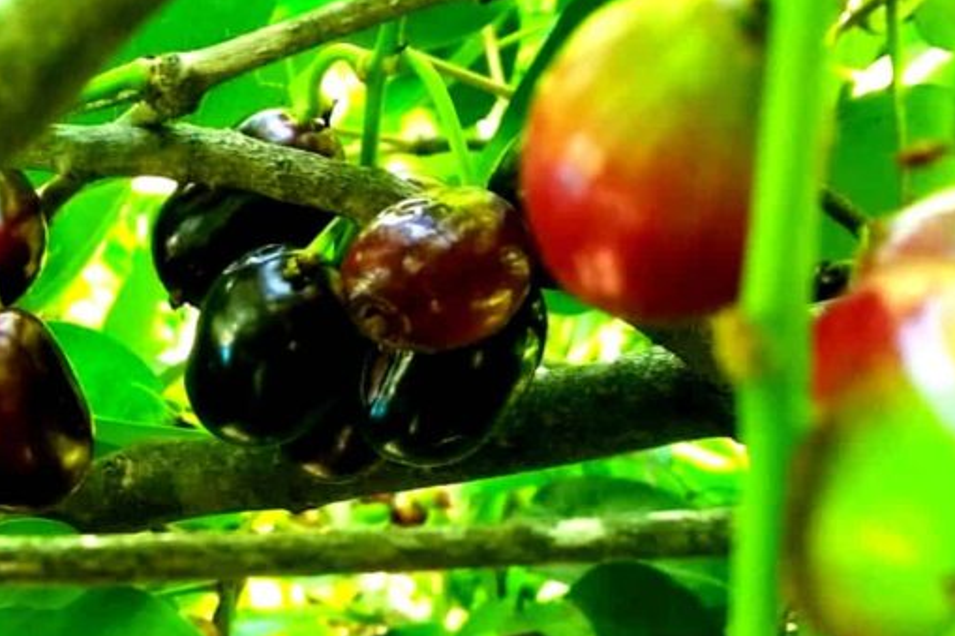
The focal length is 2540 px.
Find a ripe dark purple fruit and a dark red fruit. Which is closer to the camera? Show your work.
Ripe dark purple fruit: pixel (272, 349), depth ~ 25.0 cm
Dark red fruit: pixel (650, 149), depth ~ 15.3 cm
Compare the depths: 15.3 < 25.0
Closer to the camera: dark red fruit
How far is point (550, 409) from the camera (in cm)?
28.1
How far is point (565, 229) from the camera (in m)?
0.16
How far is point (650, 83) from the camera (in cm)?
15.3
